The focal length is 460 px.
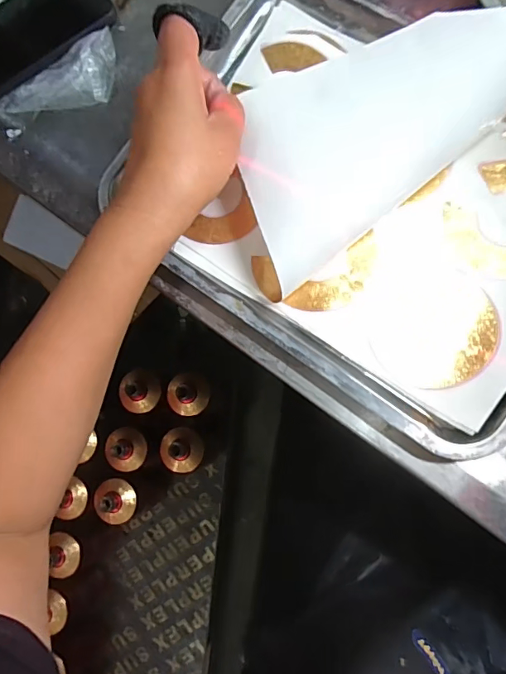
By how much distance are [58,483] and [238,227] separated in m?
0.22

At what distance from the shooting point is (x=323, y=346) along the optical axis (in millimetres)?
331

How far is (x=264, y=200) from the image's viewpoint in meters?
0.32

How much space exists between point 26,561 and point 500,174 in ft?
1.33

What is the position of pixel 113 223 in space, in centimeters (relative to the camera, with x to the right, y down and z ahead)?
(-8.0, -6.4, 26.5)

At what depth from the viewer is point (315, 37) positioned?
0.39m

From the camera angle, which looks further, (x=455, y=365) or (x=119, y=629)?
(x=119, y=629)

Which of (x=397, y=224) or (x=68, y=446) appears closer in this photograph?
(x=68, y=446)

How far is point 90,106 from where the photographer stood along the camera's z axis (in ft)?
1.33

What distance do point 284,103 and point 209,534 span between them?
809mm

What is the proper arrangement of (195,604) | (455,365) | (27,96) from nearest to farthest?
(455,365)
(27,96)
(195,604)

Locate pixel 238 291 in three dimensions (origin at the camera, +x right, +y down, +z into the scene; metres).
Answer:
(-0.011, -0.033, 0.341)

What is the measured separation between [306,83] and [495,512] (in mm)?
313

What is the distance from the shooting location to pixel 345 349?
0.34 meters

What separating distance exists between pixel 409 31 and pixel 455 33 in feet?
0.09

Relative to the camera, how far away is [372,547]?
434mm

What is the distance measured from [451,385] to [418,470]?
0.204 ft

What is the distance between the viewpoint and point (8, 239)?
1.02 meters

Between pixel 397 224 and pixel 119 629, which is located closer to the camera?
pixel 397 224

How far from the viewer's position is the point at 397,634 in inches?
11.32

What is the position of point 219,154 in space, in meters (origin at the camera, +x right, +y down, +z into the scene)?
(-0.020, -0.107, 0.282)

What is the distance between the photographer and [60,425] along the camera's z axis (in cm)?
26.3

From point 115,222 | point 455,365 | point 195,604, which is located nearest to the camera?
point 115,222
